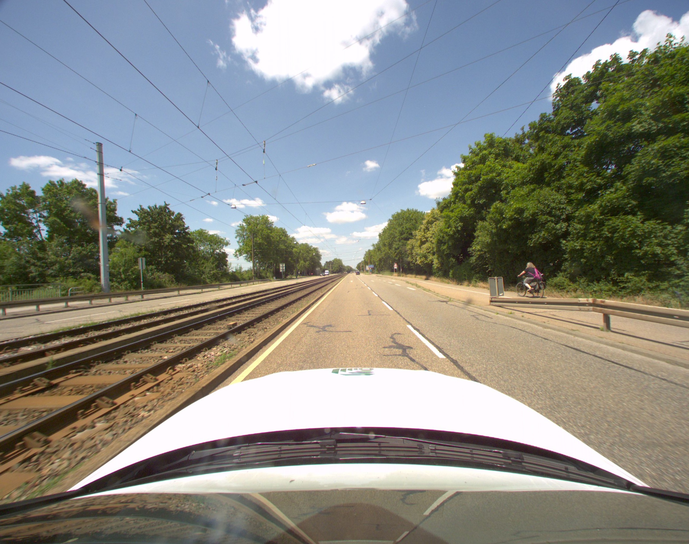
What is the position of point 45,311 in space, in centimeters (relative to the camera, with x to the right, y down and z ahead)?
(-1720, 232, 1462)

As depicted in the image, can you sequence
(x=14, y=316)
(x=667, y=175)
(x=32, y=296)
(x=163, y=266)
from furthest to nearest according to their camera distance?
(x=163, y=266) > (x=32, y=296) > (x=14, y=316) > (x=667, y=175)

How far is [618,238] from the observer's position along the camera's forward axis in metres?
9.30

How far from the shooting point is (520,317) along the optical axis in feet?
26.5

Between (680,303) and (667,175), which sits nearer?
(680,303)

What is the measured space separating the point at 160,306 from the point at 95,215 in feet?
47.4

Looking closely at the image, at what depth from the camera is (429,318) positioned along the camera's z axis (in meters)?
8.53

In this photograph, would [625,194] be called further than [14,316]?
No

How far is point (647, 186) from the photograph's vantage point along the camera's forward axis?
30.1ft

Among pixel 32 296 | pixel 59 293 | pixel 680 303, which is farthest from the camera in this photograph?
pixel 59 293

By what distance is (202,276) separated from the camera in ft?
130

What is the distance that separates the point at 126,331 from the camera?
7607 mm

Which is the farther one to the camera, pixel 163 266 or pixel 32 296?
pixel 163 266

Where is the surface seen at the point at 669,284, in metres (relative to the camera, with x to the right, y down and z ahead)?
(10.45, 0.45, 8.40)

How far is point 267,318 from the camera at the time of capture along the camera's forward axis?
884cm

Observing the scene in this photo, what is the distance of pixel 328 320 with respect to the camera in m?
8.51

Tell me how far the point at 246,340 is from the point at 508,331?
6506 millimetres

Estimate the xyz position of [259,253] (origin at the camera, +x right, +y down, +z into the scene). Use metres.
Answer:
(-22.67, -4.36, 64.69)

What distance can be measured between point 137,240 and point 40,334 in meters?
28.0

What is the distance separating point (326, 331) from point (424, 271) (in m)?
38.9

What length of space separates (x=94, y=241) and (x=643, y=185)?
130 feet

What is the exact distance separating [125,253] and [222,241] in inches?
857

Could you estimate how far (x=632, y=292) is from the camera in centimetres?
930
